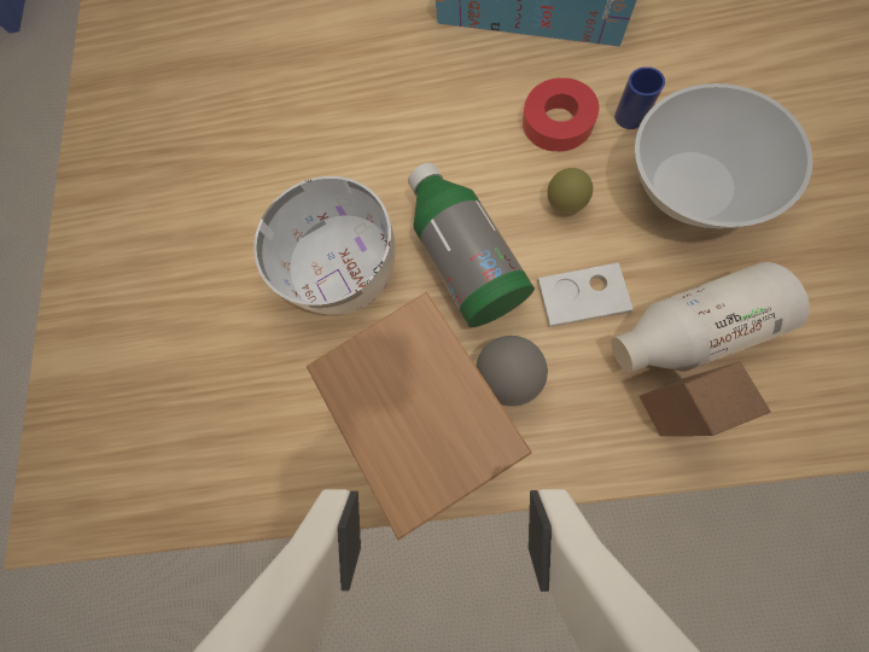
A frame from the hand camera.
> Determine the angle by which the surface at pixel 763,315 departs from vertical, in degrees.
66
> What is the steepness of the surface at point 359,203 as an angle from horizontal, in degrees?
81
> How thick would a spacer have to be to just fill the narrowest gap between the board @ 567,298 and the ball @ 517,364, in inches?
1.2
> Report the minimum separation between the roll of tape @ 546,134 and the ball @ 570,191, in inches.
1.4
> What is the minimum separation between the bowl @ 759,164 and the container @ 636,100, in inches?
0.5
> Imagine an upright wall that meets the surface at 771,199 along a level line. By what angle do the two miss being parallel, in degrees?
30
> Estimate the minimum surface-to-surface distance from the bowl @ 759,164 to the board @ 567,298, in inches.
2.1
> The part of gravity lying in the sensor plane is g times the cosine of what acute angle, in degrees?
74
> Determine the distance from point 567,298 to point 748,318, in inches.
5.1
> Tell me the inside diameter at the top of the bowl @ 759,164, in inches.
5.0
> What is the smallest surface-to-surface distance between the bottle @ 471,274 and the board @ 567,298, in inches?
0.7
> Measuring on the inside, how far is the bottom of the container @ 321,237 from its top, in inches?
2.0
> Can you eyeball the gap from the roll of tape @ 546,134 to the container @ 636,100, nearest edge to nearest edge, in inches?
0.8
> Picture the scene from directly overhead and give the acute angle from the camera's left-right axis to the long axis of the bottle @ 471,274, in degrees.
63
